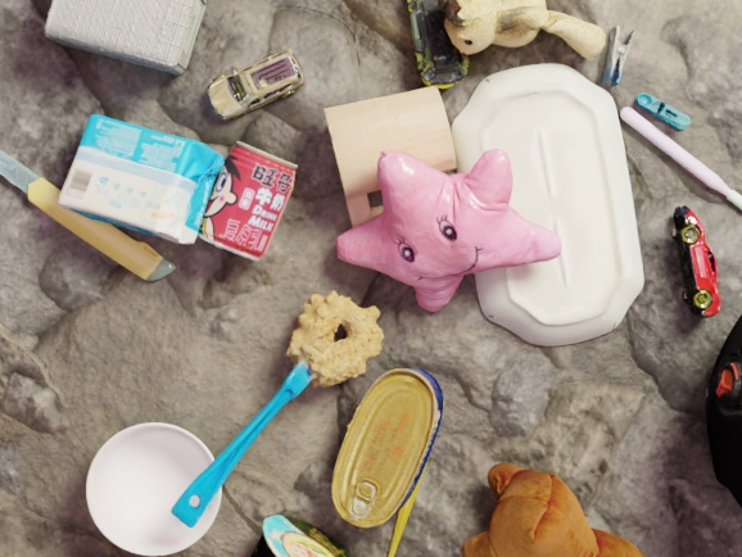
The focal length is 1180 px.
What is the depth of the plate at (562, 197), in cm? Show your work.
Endpoints: (528, 66), (571, 344)
True span ≈ 26.2 cm
Apparent span = √((571 − 528)² + (344 − 66)²) = 281 px
Depth = focal length × true span ÷ apparent span = 1180 × 26.2 ÷ 281 = 110.0 cm
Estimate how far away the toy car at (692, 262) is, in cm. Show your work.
Endpoints: (685, 205), (707, 318)
True span ≈ 10.6 cm
Apparent span = √((707 − 685)² + (318 − 205)²) = 115 px
Depth = focal length × true span ÷ apparent span = 1180 × 10.6 ÷ 115 = 108.8 cm
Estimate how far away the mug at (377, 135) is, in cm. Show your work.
Endpoints: (338, 105), (366, 221)
True span ≈ 10.9 cm
Apparent span = √((366 − 338)² + (221 − 105)²) = 119 px
Depth = focal length × true span ÷ apparent span = 1180 × 10.9 ÷ 119 = 108.1 cm
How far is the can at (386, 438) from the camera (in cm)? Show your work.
Endpoints: (417, 368), (353, 526)
True span ≈ 15.5 cm
Apparent span = √((417 − 353)² + (526 − 368)²) = 170 px
Depth = focal length × true span ÷ apparent span = 1180 × 15.5 ÷ 170 = 107.6 cm
